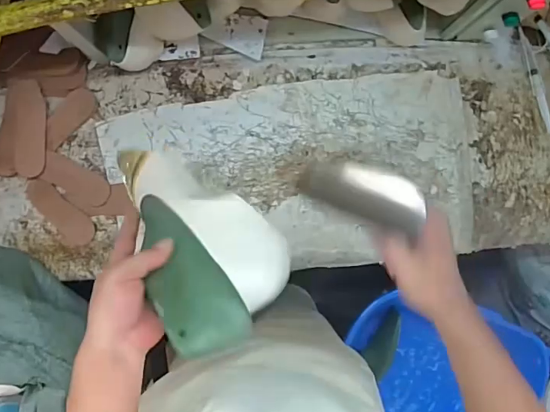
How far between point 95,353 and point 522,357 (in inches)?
36.01

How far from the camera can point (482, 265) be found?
1.206m

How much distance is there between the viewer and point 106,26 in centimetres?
60.7

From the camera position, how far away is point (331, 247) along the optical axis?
28.30 inches

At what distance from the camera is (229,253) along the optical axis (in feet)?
1.415

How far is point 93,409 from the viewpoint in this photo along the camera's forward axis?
0.369 metres

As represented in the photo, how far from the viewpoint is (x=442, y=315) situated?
1.356 ft

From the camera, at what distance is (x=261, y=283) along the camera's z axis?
0.434m

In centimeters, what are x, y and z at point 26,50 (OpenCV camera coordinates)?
(-39.3, -26.7, 67.2)

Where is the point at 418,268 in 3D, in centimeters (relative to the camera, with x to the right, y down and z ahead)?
(13.2, 5.3, 41.1)

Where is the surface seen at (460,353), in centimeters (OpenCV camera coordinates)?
(18.5, 13.2, 41.3)

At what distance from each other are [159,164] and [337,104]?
0.330m

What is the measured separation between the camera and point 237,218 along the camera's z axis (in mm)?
449

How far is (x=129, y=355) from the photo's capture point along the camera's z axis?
398 millimetres
